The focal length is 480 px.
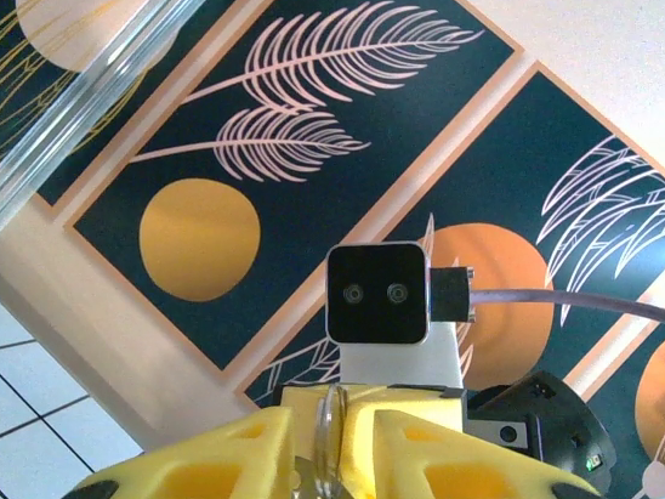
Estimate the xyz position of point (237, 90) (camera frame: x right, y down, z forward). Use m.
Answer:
(-0.138, -0.229, 0.693)

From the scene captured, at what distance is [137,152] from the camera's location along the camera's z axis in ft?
2.292

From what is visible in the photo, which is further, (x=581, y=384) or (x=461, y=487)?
(x=581, y=384)

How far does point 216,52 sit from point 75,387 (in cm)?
49.4

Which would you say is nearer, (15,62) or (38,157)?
(15,62)

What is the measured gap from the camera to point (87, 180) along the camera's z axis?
2.300ft

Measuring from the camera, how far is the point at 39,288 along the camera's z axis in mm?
696

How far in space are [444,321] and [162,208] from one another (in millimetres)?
585

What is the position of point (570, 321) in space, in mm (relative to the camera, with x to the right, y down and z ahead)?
(325, 98, 654)

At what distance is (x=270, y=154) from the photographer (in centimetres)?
68.7

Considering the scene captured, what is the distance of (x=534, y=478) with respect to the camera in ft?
0.212

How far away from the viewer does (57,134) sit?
682 millimetres

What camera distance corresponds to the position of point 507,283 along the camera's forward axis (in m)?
0.660

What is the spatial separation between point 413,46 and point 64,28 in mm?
457

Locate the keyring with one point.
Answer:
[329, 442]

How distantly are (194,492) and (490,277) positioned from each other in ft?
2.093

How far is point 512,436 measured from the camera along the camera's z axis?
0.579 feet

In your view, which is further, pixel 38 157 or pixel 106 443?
pixel 38 157
